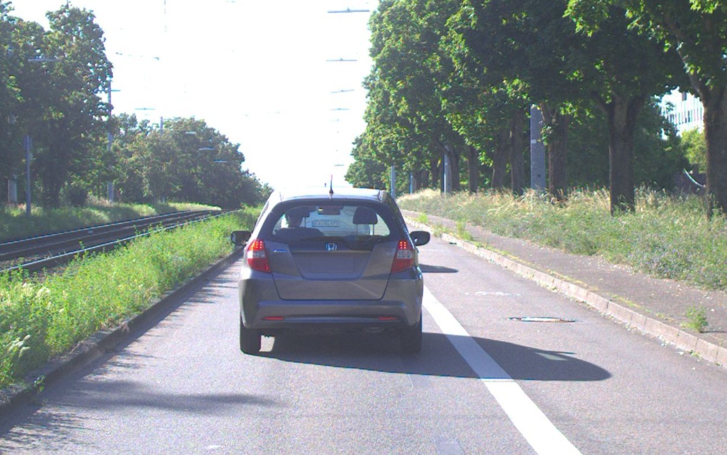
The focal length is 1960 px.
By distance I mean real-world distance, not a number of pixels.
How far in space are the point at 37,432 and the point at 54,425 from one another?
0.40m

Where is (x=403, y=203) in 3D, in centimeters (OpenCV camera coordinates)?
(35, -21, 1720)

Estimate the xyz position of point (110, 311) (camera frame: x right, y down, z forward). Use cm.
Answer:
(-238, 78, 1843)

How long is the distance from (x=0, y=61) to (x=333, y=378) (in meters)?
64.3

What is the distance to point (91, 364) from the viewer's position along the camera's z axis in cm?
1572

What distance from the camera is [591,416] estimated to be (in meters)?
13.0

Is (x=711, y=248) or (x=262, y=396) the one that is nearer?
(x=262, y=396)

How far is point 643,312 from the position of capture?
906 inches

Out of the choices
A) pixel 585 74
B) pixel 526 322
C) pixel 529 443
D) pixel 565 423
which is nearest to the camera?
pixel 529 443

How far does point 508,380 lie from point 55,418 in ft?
13.7

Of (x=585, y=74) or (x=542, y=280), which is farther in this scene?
(x=585, y=74)

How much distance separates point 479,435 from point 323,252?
5.05 m

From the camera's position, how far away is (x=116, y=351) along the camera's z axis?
17.7m

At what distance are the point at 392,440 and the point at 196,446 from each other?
3.98 feet

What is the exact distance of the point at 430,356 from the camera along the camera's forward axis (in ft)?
56.1

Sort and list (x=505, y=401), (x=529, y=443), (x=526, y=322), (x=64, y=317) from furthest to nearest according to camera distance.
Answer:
(x=526, y=322), (x=64, y=317), (x=505, y=401), (x=529, y=443)

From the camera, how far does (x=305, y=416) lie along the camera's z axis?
1277 centimetres

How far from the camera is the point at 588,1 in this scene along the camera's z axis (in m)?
36.0

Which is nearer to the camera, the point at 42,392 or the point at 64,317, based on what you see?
the point at 42,392

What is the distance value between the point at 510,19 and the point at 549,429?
105 ft

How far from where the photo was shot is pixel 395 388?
14598 mm

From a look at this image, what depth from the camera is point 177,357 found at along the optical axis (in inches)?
681

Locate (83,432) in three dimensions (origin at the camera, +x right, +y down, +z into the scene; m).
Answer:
(-1.70, 1.24, 11.93)
